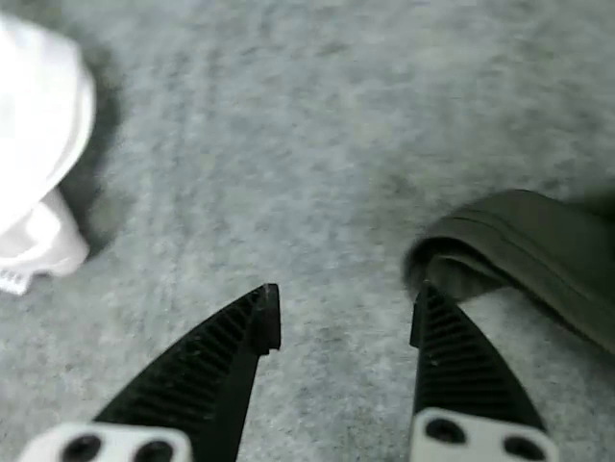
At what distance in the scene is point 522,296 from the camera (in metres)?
0.176

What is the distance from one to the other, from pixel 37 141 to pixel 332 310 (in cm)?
12.7

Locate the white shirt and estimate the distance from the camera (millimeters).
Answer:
[34, 143], 155 millimeters

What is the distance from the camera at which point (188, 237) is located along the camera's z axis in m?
0.179

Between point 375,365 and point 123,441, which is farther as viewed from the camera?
point 375,365

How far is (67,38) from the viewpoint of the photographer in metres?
0.170

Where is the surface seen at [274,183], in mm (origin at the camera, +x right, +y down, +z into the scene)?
(-9, -17, 174)

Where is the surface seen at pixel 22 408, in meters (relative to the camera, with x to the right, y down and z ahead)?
(-0.123, 0.082, 0.196)

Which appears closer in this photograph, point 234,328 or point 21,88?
point 234,328

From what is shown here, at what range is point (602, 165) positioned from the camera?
0.545 feet

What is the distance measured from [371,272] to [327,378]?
0.049 meters

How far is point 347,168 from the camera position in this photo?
0.564ft

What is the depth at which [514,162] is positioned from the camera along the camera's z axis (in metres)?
0.168

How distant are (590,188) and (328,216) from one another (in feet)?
0.330

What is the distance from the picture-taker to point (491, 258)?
5.65 inches

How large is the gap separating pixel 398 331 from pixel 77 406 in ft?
0.473

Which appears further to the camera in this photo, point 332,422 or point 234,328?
point 332,422

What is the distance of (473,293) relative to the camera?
0.170m
